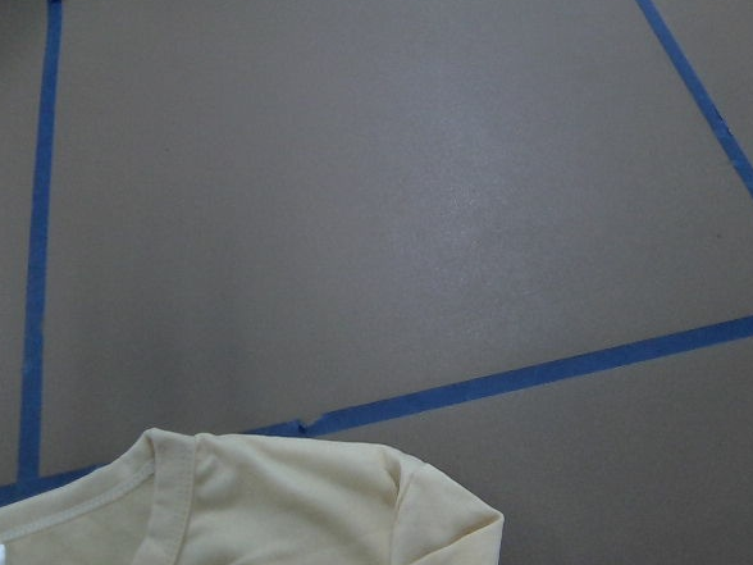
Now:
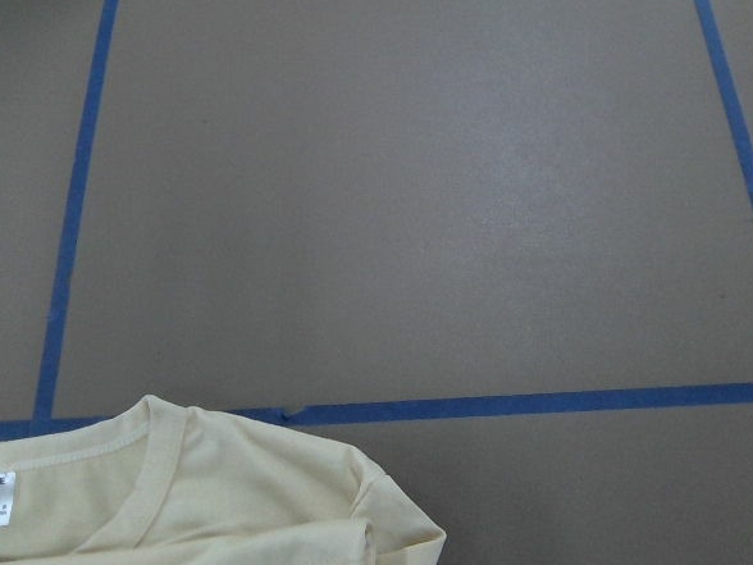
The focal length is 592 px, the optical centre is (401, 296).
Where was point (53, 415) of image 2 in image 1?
[41, 473]
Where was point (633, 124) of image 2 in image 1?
[594, 94]
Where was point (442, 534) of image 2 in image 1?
[499, 516]
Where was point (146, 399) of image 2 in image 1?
[147, 433]
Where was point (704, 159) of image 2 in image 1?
[669, 115]
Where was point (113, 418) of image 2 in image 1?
[110, 463]
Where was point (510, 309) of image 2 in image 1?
[515, 281]
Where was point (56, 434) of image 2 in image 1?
[48, 492]
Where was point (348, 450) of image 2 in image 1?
[379, 449]
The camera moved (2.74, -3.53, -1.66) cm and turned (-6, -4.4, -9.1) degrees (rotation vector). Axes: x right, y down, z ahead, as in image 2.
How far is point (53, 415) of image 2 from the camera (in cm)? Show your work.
In image 1: (41, 473)
Lens distortion: small
With the camera's turn undone = (41, 473) rotated by (6, 4.4, 9.1) degrees = (90, 350)
Parallax in y = 350 − 415 = -65 px
Pixels from centre = 350 − 296 = 54 px
Depth = (focal length × move down − pixels from centre × move ahead) ÷ parallax = (592 × (-3.53) − 54 × (-1.66)) ÷ (-65) = (-2089.76 − (-89.64)) ÷ (-65) = -2000.12 ÷ (-65) = 30.8 cm
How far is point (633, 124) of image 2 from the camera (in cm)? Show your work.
In image 1: (594, 94)
Lens distortion: small
With the camera's turn undone = (594, 94) rotated by (6, 4.4, 9.1) degrees = (692, 54)
Parallax in y = 54 − 124 = -70 px
Pixels from centre = 54 − 296 = -242 px
Depth = (focal length × move down − pixels from centre × move ahead) ÷ parallax = (592 × (-3.53) − (-242) × (-1.66)) ÷ (-70) = (-2089.76 − 401.72) ÷ (-70) = -2491.48 ÷ (-70) = 35.6 cm
